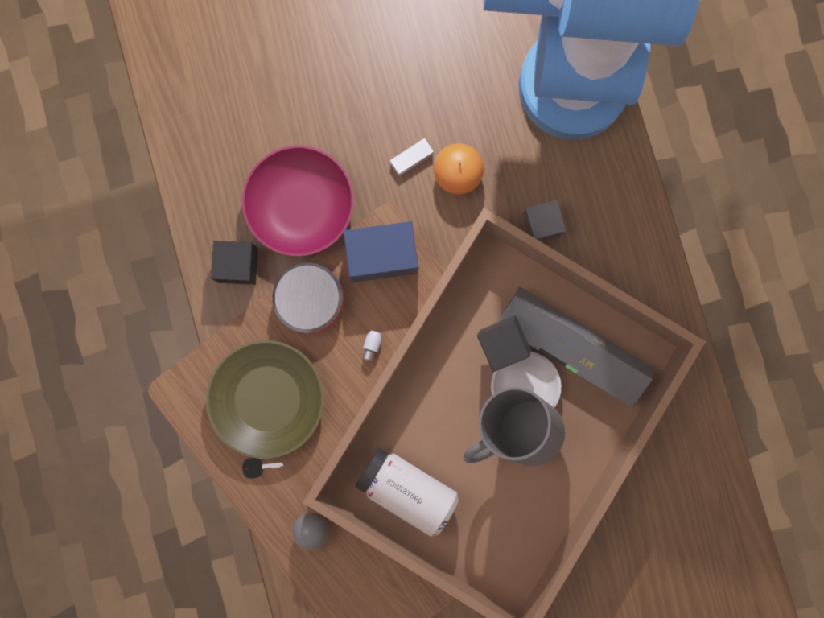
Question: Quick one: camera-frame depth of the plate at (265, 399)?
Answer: Roughly 116.9 cm

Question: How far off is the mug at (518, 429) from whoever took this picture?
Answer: Roughly 113.6 cm

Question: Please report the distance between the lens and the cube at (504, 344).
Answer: Roughly 109.4 cm

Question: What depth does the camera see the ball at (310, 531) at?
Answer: Roughly 111.8 cm

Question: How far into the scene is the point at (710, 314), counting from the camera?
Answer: Roughly 212.4 cm

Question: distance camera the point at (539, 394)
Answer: Roughly 116.6 cm

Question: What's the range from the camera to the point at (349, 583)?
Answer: Roughly 115.5 cm

